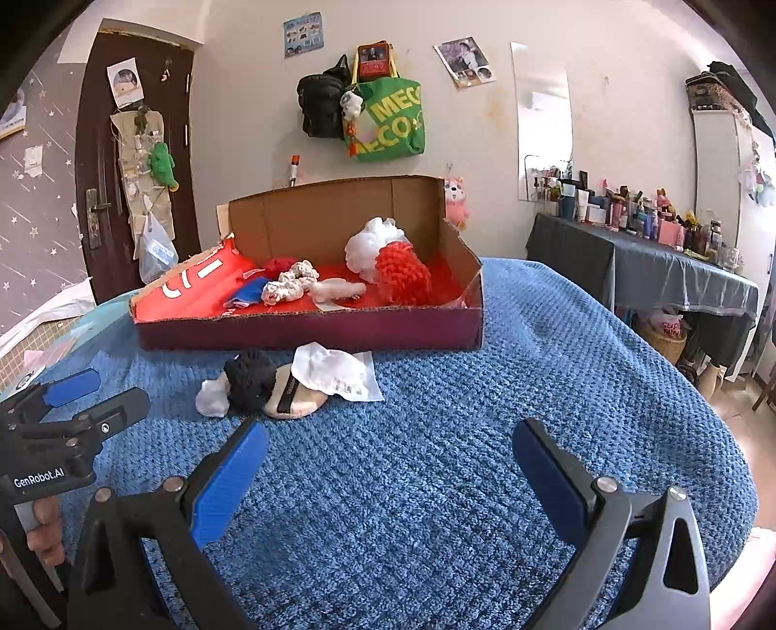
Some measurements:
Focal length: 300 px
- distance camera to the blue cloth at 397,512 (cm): 12
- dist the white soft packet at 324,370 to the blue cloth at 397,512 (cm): 10
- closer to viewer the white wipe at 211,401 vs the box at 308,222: white wipe
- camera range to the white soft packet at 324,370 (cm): 19
